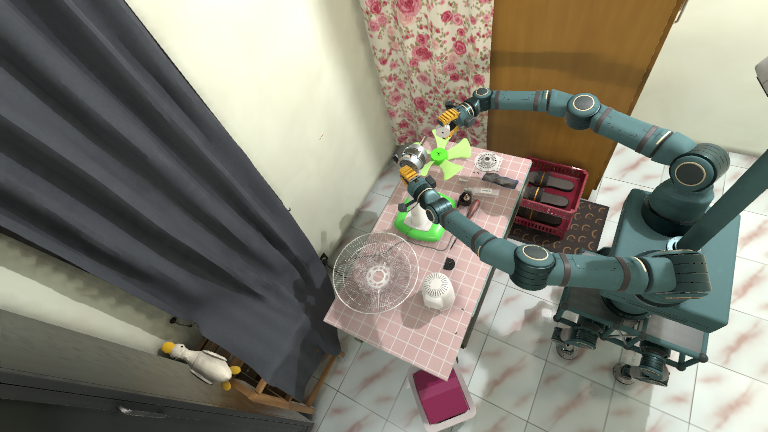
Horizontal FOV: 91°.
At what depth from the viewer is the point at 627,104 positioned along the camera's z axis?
166.4cm

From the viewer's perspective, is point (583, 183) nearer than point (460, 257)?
No

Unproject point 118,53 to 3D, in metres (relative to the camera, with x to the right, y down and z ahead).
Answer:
(-0.662, -0.405, 0.948)

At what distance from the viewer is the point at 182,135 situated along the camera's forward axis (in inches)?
45.03

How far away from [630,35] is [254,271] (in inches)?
68.46

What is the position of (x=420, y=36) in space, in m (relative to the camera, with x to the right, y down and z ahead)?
(0.180, -0.885, 1.876)

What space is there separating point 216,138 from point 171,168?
0.21 metres

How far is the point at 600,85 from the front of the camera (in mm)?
1650

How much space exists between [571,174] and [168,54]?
6.480 feet

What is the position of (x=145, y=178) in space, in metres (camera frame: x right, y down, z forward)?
(-0.711, -0.112, 1.133)

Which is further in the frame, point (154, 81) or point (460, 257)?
point (460, 257)

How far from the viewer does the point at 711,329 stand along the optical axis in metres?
1.07

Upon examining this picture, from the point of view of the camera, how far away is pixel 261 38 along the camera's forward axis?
1.45 m

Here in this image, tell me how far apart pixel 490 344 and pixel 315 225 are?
1.15 metres

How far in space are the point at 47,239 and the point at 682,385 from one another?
245.1cm

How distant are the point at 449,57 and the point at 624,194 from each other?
134.0 centimetres

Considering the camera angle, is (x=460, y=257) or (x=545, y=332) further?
(x=545, y=332)

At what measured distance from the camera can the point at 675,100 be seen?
216.6 cm

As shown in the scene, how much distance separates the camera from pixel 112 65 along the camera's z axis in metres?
0.94

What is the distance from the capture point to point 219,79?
1.35 m

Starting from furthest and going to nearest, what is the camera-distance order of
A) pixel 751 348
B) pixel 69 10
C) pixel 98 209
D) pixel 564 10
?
pixel 751 348, pixel 564 10, pixel 98 209, pixel 69 10

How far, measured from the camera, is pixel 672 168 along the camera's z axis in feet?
3.62

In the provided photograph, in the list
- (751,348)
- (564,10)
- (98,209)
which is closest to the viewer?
(98,209)
